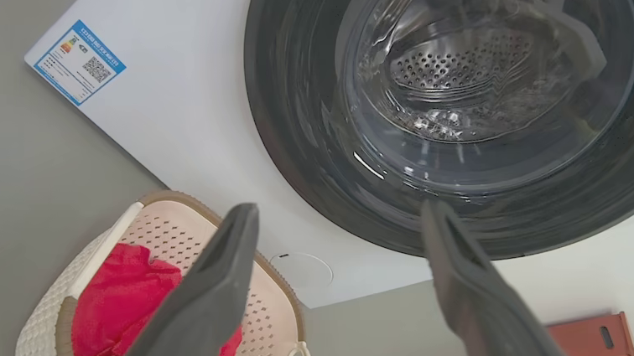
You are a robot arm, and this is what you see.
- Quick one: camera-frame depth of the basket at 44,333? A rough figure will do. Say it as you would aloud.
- thirty-seven centimetres
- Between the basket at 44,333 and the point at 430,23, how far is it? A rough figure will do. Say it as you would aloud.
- fifty-one centimetres
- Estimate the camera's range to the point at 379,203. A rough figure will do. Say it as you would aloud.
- fifty-eight centimetres
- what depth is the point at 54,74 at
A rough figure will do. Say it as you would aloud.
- sixty-one centimetres
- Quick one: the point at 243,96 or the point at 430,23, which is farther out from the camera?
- the point at 243,96
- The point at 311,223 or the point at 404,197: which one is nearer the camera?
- the point at 404,197
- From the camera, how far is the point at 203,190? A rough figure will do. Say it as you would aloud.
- sixty-nine centimetres
